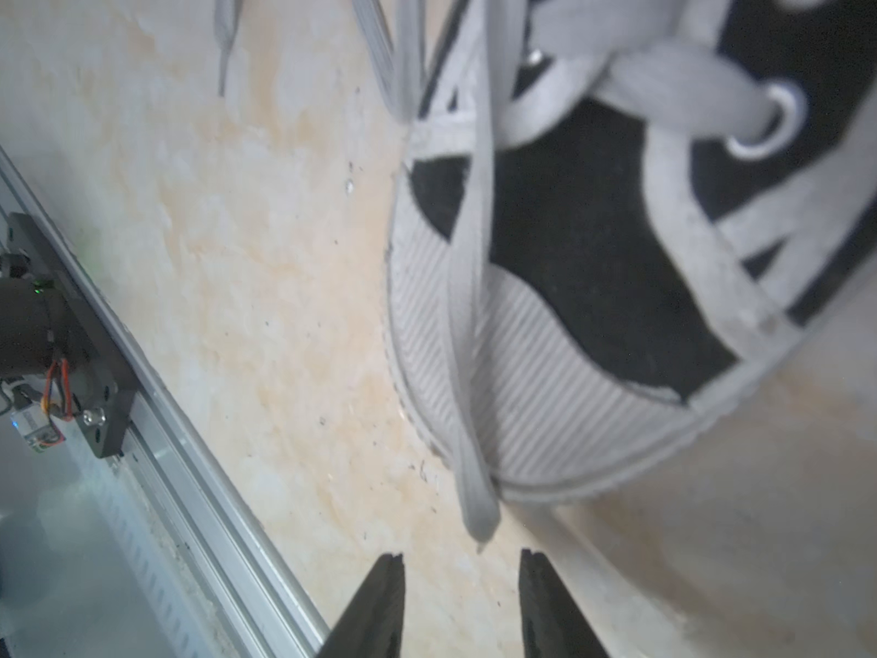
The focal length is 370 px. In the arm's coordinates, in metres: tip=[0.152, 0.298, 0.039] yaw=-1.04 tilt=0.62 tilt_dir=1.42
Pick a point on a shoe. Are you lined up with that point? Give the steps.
Shoe: at (665, 168)
Spot straight below the gripper: (507, 509)
Gap right in the picture ≈ 0.041 m
Gap up in the picture ≈ 0.080 m
Picture right, in the arm's axes = (cos(yaw), sin(yaw)) = (cos(-1.04), sin(-1.04)) = (0.506, -0.862)
Picture up, in the arm's axes = (-sin(yaw), cos(yaw)) = (0.862, 0.506)
Move = gap right × picture right + gap up × picture up = 0.041 × (0.506, -0.862) + 0.080 × (0.862, 0.506) = (0.090, 0.005) m
Target = tip + move = (0.152, 0.298) + (0.090, 0.005) = (0.242, 0.303) m
Distance to move = √(0.090² + 0.005²) = 0.090 m
Lined up (within 0.02 m)? 0.090 ≥ 0.02, so no
